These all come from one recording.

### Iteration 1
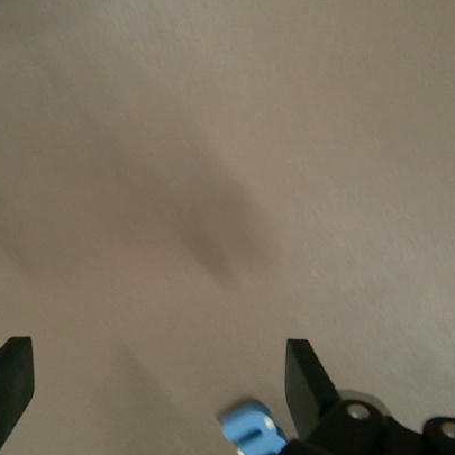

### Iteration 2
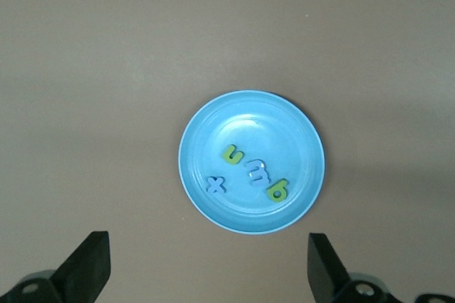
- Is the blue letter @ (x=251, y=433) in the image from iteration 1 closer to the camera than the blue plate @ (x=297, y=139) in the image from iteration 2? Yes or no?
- Yes
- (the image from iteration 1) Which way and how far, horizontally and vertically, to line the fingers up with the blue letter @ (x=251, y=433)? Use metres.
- Right by 0.04 meters; down by 0.06 meters
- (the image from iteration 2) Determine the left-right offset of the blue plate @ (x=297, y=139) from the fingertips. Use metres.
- Right by 0.10 meters
